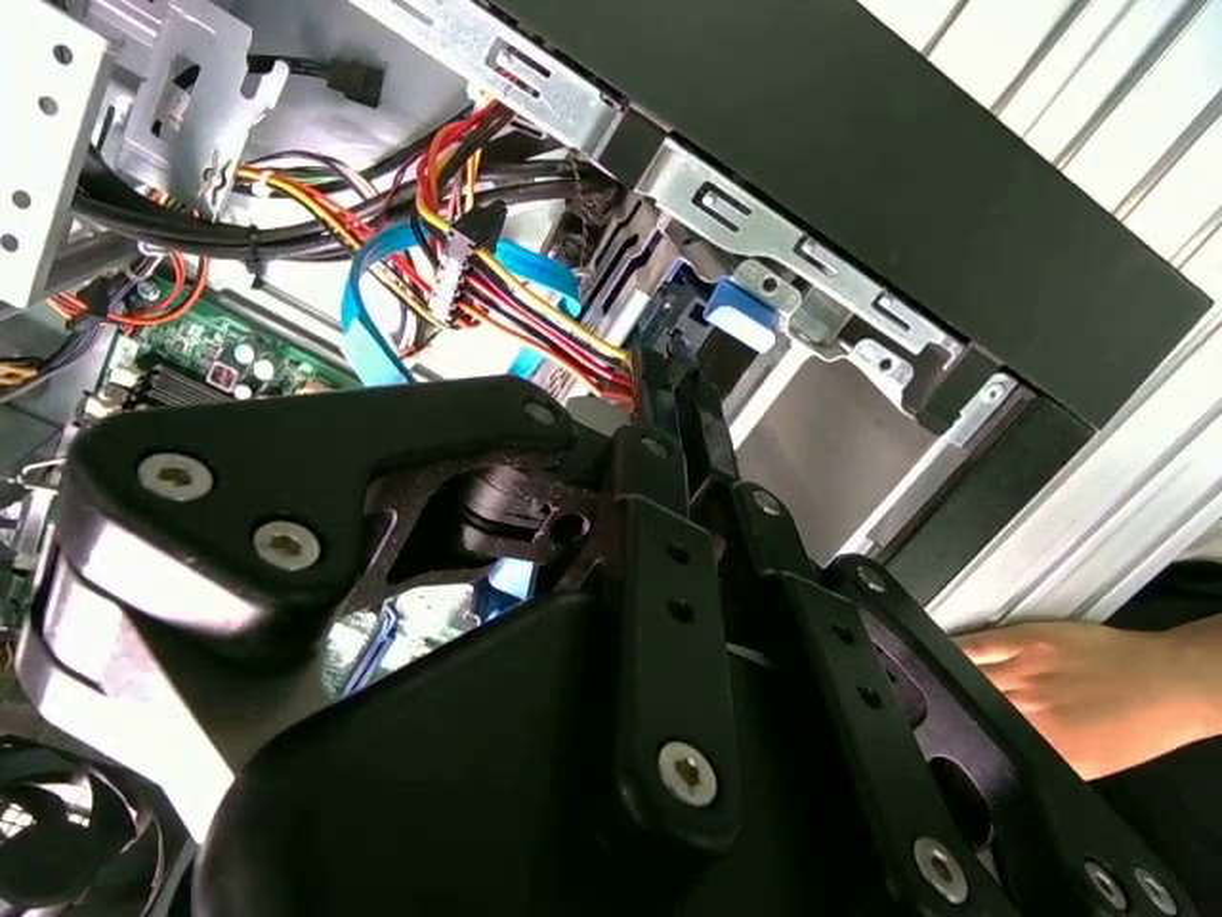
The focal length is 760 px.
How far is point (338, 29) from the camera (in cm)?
27.5
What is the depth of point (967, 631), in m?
0.432
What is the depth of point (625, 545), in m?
0.094
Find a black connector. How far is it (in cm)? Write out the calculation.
Location: (358, 81)
Endpoints: (327, 73), (380, 89)
Span in pixels = sqrt((380 - 327)**2 + (89 - 73)**2) = 55 px
Actual span ~ 2.0 cm
Distance from the camera = focal length * actual span / span in pixels = 760 * 2.0 / 55 = 27.6 cm
